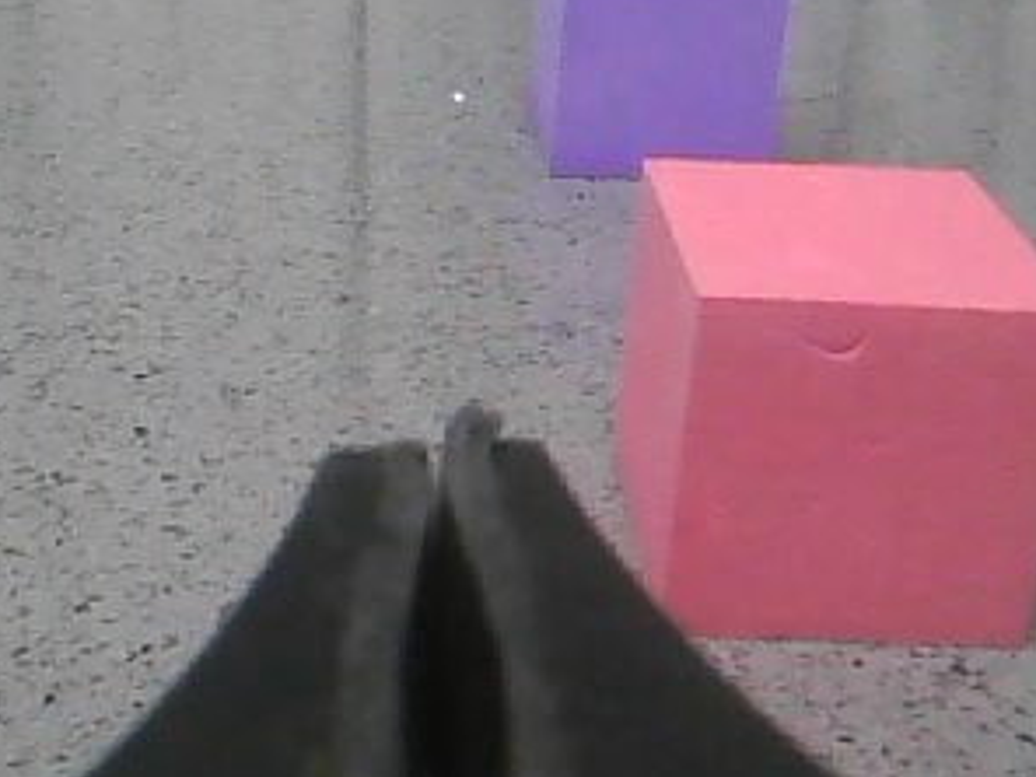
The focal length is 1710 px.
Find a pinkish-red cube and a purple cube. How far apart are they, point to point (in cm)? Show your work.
Pinkish-red cube: pixel (852, 358), depth ≈ 25.9 cm
Purple cube: pixel (656, 12), depth ≈ 45.5 cm
Difference in the image plane ≈ 6.9 cm
Depth difference = 45.5 − 25.9 = 19.6 cm
Distance = √(difference in the image plane² + depth difference²) = √(6.9² + 19.6²) = 20.8 cm
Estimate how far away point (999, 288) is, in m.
0.263
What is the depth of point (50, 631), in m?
0.269
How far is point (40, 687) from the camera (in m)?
0.256
